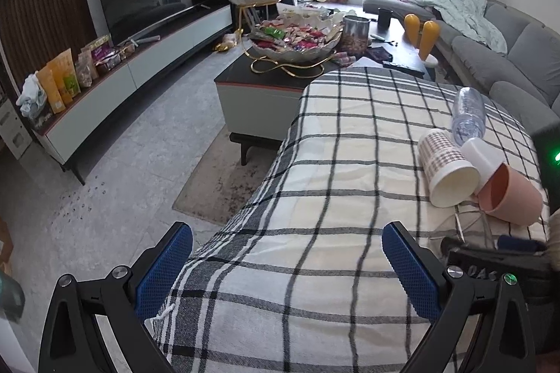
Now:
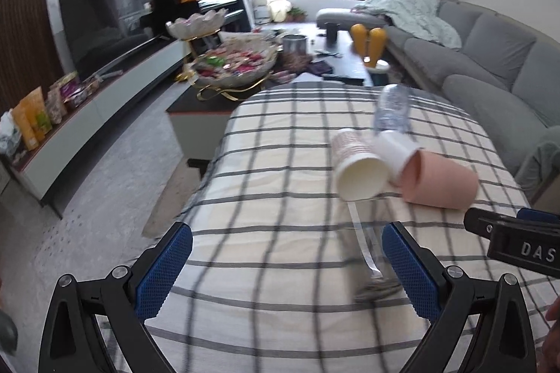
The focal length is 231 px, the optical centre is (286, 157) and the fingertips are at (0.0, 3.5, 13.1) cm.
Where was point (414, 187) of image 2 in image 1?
[495, 200]
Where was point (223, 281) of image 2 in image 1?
[317, 292]
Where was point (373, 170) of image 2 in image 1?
[470, 179]
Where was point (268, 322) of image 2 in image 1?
[366, 337]
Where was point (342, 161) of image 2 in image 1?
[441, 165]
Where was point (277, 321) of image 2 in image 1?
[374, 335]
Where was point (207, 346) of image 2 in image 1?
[307, 370]
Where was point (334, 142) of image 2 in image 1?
[424, 141]
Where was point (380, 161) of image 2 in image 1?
[477, 171]
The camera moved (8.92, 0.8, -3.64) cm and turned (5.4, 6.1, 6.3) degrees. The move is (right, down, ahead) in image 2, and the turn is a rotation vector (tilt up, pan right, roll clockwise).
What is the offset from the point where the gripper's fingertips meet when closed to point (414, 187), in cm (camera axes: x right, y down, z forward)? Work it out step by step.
In image 1: (495, 200)
Lens distortion: too large to triangulate
Depth: about 27.0 cm
Right of the camera: about 16.9 cm
Down from the camera: about 4.0 cm
From the fingertips = (right, down, depth) - fingertips = (16.9, 4.0, 27.0) - (0.0, 3.5, 13.1) = (16.9, 0.5, 13.9) cm
If I closed now, would that point be between the fingertips? no
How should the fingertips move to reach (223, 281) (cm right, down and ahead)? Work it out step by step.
In image 1: (317, 292)
Lens distortion: too large to triangulate
Depth: about 21.3 cm
Right of the camera: about -6.7 cm
Down from the camera: about 13.1 cm
From the fingertips = (right, down, depth) - fingertips = (-6.7, 13.1, 21.3) - (0.0, 3.5, 13.1) = (-6.7, 9.6, 8.2) cm
If I closed now, would that point be between the fingertips? no
